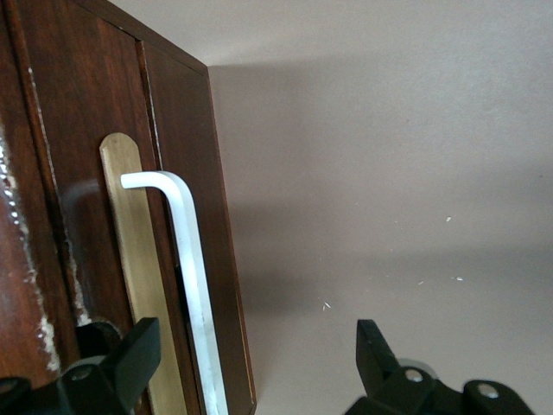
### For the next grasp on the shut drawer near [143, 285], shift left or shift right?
Relative to the end effector, the shut drawer near [143, 285] falls on the left.

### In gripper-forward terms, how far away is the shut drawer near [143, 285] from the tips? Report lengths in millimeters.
The approach-axis offset between the TCP and the shut drawer near [143, 285] is 14 mm.

